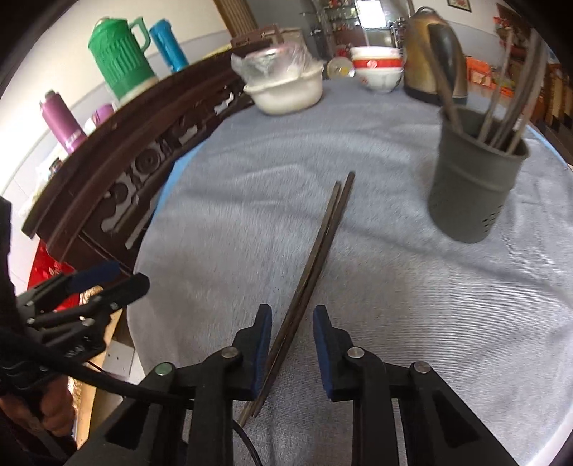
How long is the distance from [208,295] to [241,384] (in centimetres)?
15.4

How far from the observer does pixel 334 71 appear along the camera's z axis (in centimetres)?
174.6

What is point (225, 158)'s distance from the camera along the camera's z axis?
1.186ft

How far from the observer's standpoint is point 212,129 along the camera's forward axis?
1.652ft

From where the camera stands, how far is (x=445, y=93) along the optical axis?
10.5 cm

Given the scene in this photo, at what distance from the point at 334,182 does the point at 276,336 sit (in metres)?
0.176

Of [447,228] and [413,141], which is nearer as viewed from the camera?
[447,228]

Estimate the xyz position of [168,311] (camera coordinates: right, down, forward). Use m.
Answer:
(-0.130, 0.063, 0.205)

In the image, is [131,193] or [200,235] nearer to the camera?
[200,235]

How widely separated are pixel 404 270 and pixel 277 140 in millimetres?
296

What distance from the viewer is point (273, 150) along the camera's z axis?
0.324 m

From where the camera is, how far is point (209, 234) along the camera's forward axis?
25.5 cm

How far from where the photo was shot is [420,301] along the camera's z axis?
0.477 ft

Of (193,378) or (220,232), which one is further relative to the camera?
(220,232)

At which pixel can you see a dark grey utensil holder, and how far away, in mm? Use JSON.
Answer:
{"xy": [472, 193], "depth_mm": 115}

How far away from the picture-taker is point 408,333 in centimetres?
13.7

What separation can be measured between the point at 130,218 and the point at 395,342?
486 millimetres

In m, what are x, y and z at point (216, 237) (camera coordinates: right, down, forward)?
(-0.087, -0.018, 0.249)
